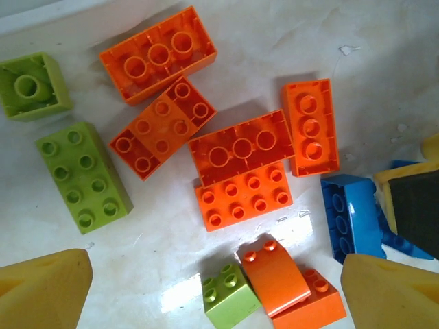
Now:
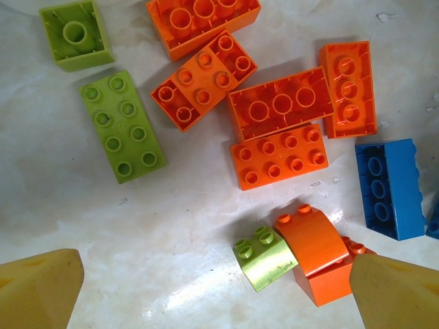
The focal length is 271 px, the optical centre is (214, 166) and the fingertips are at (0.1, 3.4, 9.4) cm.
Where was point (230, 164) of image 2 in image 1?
[195, 204]
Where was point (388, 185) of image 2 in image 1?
[349, 223]
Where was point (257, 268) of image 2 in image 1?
[221, 311]
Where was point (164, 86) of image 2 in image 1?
[121, 136]
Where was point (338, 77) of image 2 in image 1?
[300, 115]
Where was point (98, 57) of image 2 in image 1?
[53, 109]
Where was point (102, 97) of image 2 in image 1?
[59, 152]
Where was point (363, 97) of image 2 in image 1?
[326, 133]
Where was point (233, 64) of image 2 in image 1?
[191, 110]
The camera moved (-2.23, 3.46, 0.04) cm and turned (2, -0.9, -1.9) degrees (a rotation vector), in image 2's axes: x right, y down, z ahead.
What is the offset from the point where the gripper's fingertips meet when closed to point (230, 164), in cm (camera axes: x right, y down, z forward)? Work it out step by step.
In image 1: (195, 204)
Lens distortion: small
Corrected for the turn = (195, 204) rotated by (-2, 0.9, 1.9) degrees = (198, 213)
Parallax in y = 213 − 164 = 49 px
Pixels from centre = 213 − 166 = 47 px
Depth = (focal length × move down − pixels from centre × move ahead) ÷ parallax = (271 × 3.46 − 47 × 0.04) ÷ 49 = (937.66 − 1.88) ÷ 49 = 935.78 ÷ 49 = 19.1 cm
Right of the camera = (x − centre x) × depth ÷ focal length = (230 − 214) × 19.1 ÷ 271 = 1.1 cm
Down from the camera = (y − centre y) × depth ÷ focal length = (164 − 166) × 19.1 ÷ 271 = -0.1 cm
Offset = (right, down, depth) − fingertips = (1.1, -0.1, 19.1) − (0.1, 3.4, 9.4) = (1.0, -3.5, 9.7) cm
Between the fingers? no
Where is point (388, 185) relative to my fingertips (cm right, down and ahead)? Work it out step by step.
In image 1: (349, 223)
Lens distortion: small
Corrected for the turn = (349, 223) rotated by (-2, 0.9, 1.9) degrees = (353, 238)
Parallax in y = 238 − 185 = 53 px
Pixels from centre = 238 − 166 = 72 px
Depth = (focal length × move down − pixels from centre × move ahead) ÷ parallax = (271 × 3.46 − 72 × 0.04) ÷ 53 = (937.66 − 2.88) ÷ 53 = 934.78 ÷ 53 = 17.6 cm
Right of the camera = (x − centre x) × depth ÷ focal length = (388 − 214) × 17.6 ÷ 271 = 11.3 cm
Down from the camera = (y − centre y) × depth ÷ focal length = (185 − 166) × 17.6 ÷ 271 = 1.2 cm
Offset = (right, down, depth) − fingertips = (11.3, 1.2, 17.6) − (0.1, 3.4, 9.4) = (11.2, -2.2, 8.2) cm
Between the fingers? no
